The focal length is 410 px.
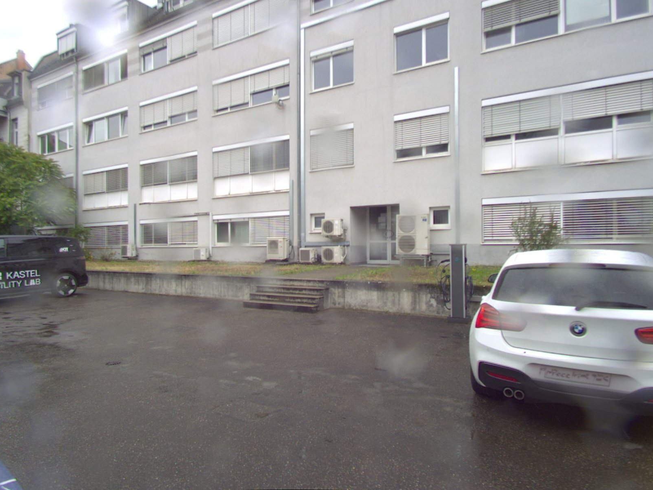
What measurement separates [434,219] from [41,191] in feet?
64.4

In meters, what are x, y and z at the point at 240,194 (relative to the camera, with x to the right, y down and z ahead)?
(-3.85, -2.18, 18.00)

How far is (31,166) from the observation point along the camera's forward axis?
2070 centimetres

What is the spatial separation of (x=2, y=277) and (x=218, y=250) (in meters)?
8.86

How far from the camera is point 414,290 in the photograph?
344 inches

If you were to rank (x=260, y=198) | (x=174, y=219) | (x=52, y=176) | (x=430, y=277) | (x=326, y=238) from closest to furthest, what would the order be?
(x=430, y=277) → (x=326, y=238) → (x=260, y=198) → (x=174, y=219) → (x=52, y=176)

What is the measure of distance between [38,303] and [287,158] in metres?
10.1

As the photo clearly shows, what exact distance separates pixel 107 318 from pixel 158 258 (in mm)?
12300

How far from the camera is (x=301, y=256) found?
1579cm

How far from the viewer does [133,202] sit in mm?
21234

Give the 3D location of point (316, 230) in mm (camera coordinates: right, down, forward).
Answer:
(-408, -582, 16242)

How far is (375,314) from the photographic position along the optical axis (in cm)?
905

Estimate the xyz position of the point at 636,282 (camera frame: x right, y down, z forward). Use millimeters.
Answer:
(2395, 285, 3341)

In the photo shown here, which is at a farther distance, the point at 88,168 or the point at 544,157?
the point at 88,168

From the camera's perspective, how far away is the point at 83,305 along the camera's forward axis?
10501mm

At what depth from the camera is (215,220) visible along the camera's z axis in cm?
1854

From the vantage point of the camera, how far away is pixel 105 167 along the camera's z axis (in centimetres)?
2240

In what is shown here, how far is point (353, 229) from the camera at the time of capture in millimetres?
15598

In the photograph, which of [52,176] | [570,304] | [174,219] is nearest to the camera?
[570,304]

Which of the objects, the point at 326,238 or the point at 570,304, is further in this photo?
the point at 326,238

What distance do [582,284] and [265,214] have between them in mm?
14593

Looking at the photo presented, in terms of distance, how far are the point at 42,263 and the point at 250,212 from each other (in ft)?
26.8

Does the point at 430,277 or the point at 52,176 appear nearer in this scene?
the point at 430,277
